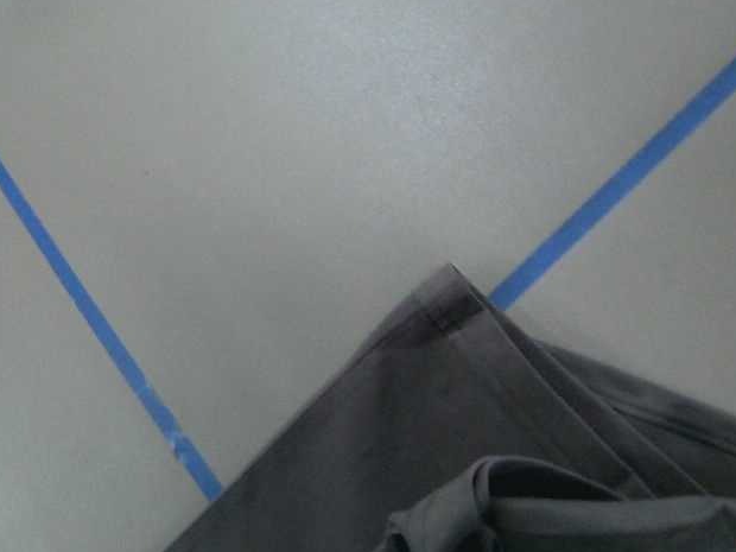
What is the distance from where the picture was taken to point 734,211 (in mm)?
214

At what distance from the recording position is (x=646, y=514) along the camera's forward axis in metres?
0.196

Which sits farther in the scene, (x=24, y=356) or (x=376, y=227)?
(x=24, y=356)

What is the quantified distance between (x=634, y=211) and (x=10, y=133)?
0.355 m

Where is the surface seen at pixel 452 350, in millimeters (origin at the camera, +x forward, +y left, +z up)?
(235, -36, -32)

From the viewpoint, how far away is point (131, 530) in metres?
0.267

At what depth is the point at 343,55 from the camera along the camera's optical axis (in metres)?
0.279

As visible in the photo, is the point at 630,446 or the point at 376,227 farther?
the point at 376,227

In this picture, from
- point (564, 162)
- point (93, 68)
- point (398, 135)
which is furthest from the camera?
point (93, 68)

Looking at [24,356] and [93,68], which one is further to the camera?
[93,68]

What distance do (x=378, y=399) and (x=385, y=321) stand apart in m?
0.035

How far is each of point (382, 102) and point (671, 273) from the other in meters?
0.150

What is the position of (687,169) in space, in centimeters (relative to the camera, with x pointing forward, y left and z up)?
(22.2, -13.1, 4.4)

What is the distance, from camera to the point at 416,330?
242mm

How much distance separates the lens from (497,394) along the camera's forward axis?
0.227 meters

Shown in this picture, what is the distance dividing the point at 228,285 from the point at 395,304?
8.7 centimetres

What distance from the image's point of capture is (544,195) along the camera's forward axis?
23.6cm

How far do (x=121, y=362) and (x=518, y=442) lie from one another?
200 millimetres

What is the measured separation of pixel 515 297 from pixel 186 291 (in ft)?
0.534

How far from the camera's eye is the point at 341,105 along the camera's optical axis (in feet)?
0.900

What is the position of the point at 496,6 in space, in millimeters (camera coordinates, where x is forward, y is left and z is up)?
(260, -61, 129)

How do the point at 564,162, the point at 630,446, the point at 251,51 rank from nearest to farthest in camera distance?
the point at 630,446
the point at 564,162
the point at 251,51

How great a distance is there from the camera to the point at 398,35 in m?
0.272
